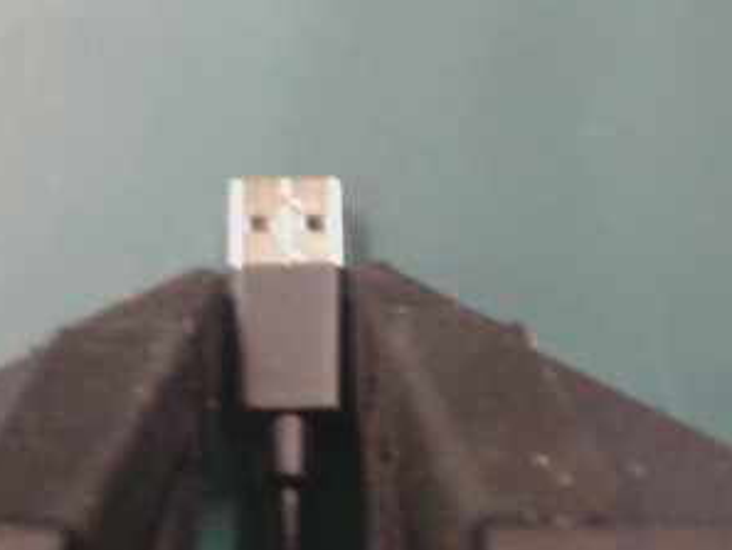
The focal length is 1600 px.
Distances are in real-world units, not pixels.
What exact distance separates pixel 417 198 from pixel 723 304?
0.032m

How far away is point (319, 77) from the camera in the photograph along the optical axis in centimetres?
17.0

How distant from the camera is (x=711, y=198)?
0.524 ft

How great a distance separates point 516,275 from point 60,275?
46 mm

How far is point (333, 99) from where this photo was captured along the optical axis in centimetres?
16.9

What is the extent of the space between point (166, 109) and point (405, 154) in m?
0.026

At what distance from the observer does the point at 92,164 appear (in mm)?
168

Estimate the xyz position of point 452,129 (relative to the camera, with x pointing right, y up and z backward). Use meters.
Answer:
(0.009, 0.015, -0.166)

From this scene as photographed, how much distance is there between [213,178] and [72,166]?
15 mm

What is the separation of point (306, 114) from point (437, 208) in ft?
0.058

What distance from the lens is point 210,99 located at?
0.170m

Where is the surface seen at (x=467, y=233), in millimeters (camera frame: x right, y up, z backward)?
(10, 4, -161)

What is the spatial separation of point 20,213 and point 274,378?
0.105 feet

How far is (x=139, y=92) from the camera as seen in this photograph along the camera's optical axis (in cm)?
17.2

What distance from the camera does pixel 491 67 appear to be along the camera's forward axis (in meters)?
0.169

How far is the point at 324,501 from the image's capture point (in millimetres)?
166

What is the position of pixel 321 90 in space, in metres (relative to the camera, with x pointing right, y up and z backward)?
(-0.005, 0.020, -0.170)

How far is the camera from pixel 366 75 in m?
0.170
